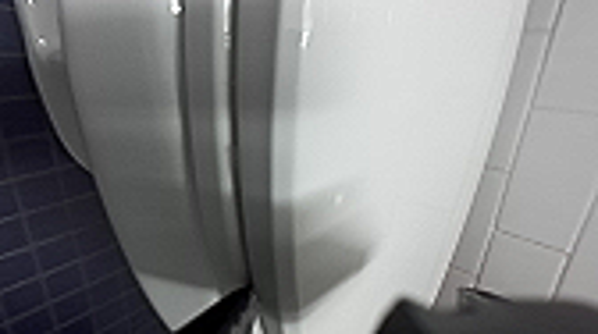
How far apart, point to point, are the spot at pixel [521, 172] and the spot at pixel [507, 193] (m)? Answer in a sentence.
Answer: A straight line from the spot at pixel [521, 172] to the spot at pixel [507, 193] would be 0.031m long.
How far apart, point to point, are the spot at pixel [19, 101] and the spot at pixel [33, 119] (m)? Answer in a sentence.
Answer: A straight line from the spot at pixel [19, 101] to the spot at pixel [33, 119] would be 0.026m long.
How far apart, point to point, are the spot at pixel [514, 119] and the spot at pixel [23, 119] (m)? Answer in a sentence.
Answer: A straight line from the spot at pixel [514, 119] to the spot at pixel [23, 119] would be 0.613m long.
